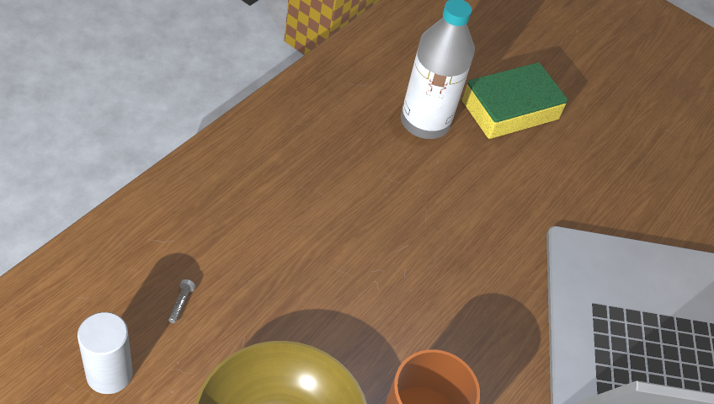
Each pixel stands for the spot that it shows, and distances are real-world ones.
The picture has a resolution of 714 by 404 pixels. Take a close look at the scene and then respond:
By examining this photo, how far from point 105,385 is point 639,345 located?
0.551 m

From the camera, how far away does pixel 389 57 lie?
1214 mm

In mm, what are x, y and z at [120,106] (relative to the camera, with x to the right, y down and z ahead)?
(-529, -214, 2057)

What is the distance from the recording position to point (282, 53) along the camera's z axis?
7.313ft

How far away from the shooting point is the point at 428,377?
2.975 ft

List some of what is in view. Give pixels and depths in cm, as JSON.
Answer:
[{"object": "bottle", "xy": [439, 73], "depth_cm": 104.7}, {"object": "cylinder", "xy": [105, 352], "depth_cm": 81.6}]

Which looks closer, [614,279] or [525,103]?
[614,279]

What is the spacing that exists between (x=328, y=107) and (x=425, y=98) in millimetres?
131

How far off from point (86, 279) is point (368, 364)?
30.5 cm

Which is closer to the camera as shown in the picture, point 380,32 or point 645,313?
point 645,313

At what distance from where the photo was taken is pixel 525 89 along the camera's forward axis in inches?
45.63

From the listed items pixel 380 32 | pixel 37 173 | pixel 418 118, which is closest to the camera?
pixel 418 118

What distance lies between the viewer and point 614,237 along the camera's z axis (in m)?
1.066

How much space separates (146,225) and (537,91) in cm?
51.2

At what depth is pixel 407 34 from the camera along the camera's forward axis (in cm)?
124.5

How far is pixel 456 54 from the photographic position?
3.382 ft

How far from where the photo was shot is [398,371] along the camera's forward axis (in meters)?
0.848

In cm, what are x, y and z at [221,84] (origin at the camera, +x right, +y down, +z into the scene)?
(-31.5, -27.4, 213.9)
